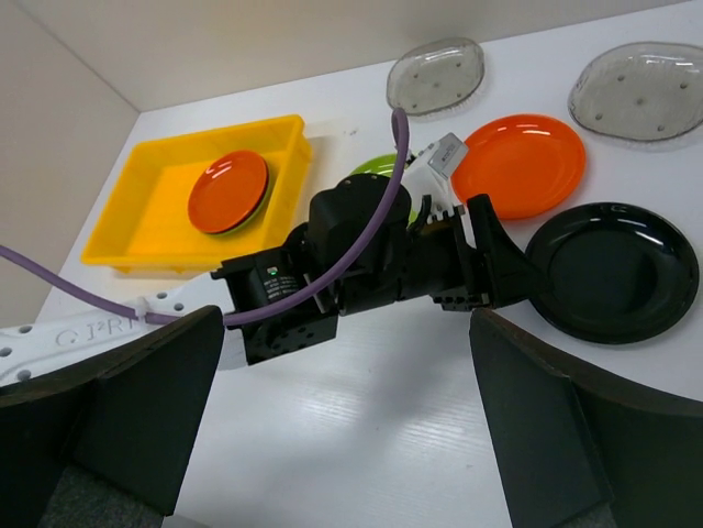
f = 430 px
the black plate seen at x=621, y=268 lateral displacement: 25.9cm right
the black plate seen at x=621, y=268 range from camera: 41.8cm
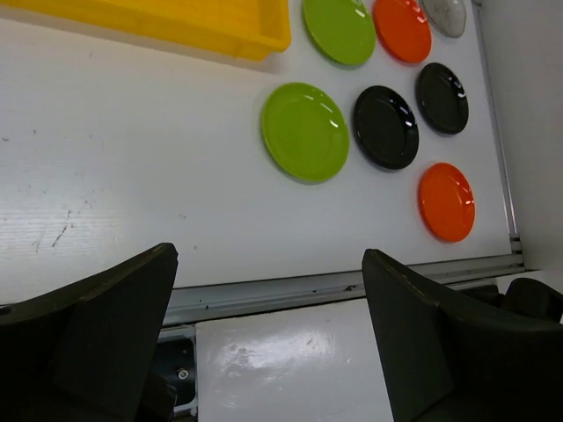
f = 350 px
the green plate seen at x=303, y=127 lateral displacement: 3.6cm right
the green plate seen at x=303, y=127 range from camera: 51.5cm
